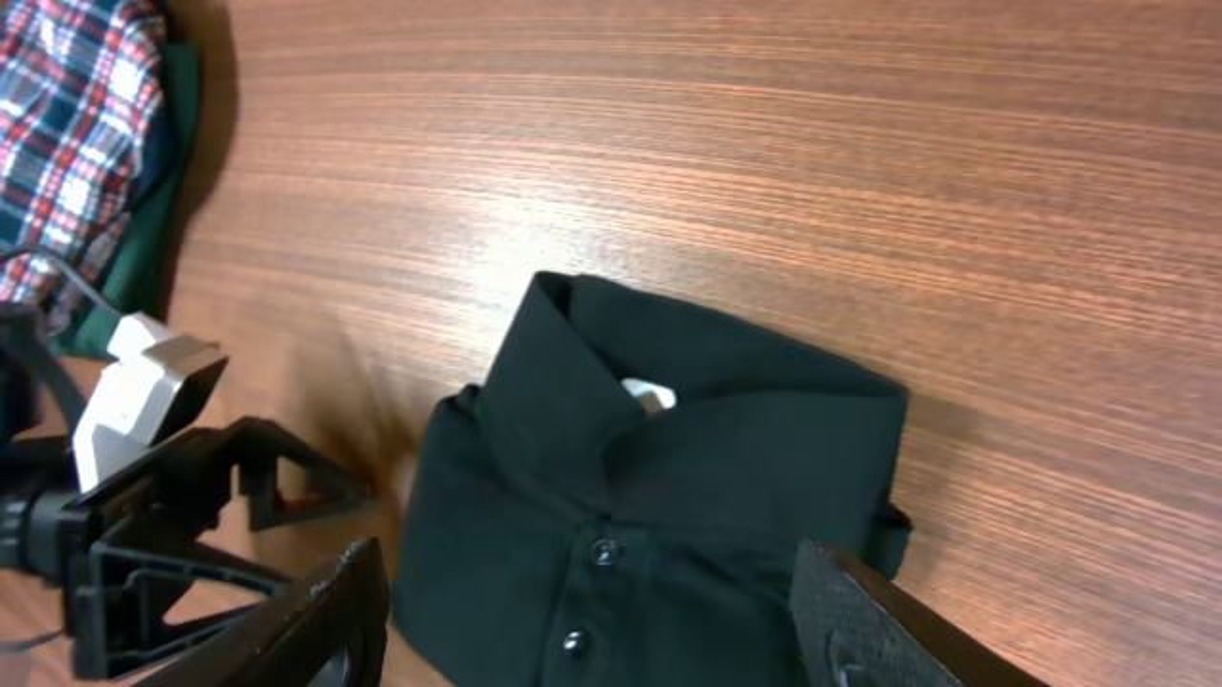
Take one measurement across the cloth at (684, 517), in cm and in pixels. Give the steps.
Physical size ≈ 21.5 cm
Opposite edges: (422, 456), (896, 567)
Apparent size = √((896 - 422)² + (567 - 456)²) = 487 px
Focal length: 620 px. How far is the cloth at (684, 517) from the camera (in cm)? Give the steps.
Distance = focal length · physical size / apparent size = 620 · 21.5 / 487 = 27.4 cm
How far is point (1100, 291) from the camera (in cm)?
22.6
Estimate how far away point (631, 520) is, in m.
0.26
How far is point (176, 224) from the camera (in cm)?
47.7
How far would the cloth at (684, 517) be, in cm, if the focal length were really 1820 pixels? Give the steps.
Distance = focal length · physical size / apparent size = 1820 · 21.5 / 487 = 80.3 cm
